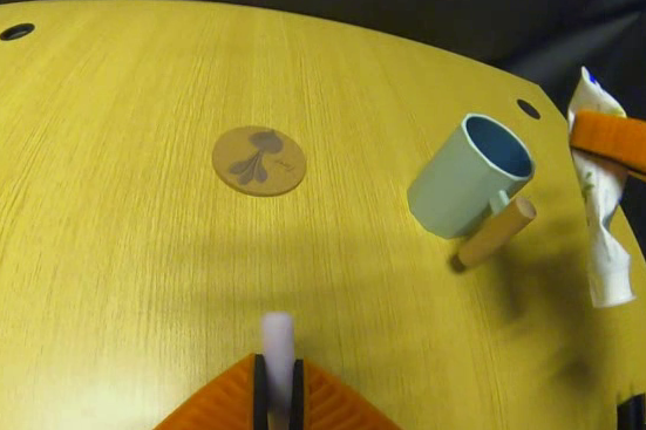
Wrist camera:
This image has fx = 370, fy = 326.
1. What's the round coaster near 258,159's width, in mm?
73 mm
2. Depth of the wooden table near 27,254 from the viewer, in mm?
193 mm
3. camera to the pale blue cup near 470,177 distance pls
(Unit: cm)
22.7 cm
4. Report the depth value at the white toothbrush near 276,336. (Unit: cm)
13.7 cm
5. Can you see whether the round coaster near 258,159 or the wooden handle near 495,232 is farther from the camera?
the round coaster
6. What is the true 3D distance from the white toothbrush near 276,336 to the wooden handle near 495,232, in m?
0.163 m
